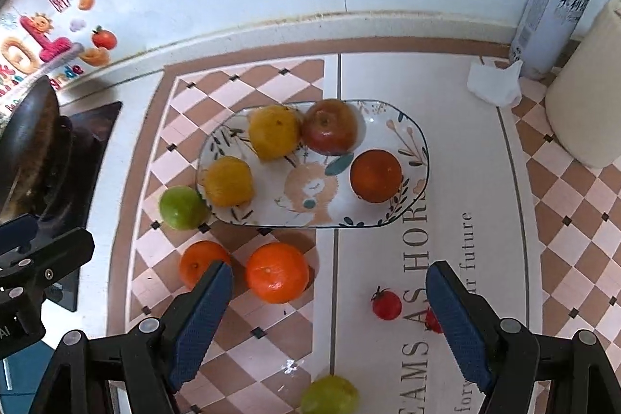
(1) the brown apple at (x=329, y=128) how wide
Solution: 6.0 centimeters
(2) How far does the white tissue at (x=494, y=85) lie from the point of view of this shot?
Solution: 36.0 centimeters
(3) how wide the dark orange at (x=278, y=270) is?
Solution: 6.3 centimeters
